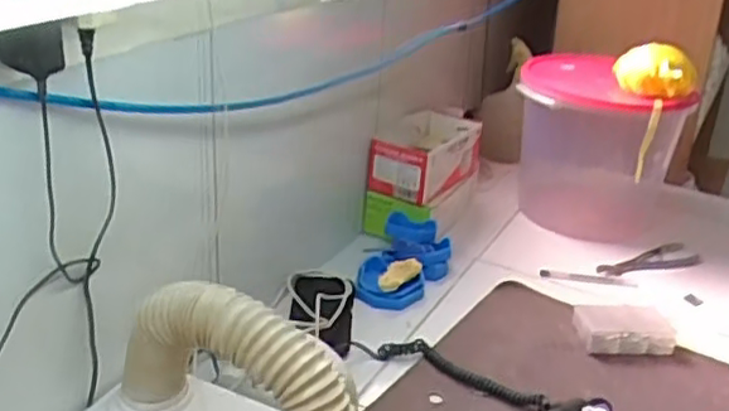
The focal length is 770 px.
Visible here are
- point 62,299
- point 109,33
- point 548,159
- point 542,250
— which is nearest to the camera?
point 109,33

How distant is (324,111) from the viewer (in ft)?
3.318

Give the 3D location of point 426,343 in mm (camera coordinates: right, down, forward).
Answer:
(80, 177, 981)

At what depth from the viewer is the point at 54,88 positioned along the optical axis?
0.596 m

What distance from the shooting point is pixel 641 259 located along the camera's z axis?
121.0 cm

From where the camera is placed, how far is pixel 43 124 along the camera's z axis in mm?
601

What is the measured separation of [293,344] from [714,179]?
1916 millimetres

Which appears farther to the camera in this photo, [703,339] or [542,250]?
[542,250]

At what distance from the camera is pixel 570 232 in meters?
1.320

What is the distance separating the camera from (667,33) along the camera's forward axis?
1382mm

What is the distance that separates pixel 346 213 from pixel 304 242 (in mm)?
77

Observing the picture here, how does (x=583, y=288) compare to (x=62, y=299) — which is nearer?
(x=62, y=299)

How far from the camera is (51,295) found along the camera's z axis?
0.687m

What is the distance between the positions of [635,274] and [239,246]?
23.71 inches

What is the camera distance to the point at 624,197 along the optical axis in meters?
1.307

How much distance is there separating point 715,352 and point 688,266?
0.232 metres

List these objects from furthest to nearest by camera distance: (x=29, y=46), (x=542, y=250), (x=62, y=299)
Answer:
(x=542, y=250) → (x=62, y=299) → (x=29, y=46)

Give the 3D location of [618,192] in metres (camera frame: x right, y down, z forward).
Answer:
(0.432, -0.023, 1.304)

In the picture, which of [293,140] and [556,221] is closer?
[293,140]

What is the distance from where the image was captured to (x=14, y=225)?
630mm

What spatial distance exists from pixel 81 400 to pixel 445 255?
0.567 meters

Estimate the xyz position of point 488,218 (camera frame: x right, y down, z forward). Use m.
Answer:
(0.225, 0.024, 1.386)

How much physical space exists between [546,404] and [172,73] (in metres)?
0.549
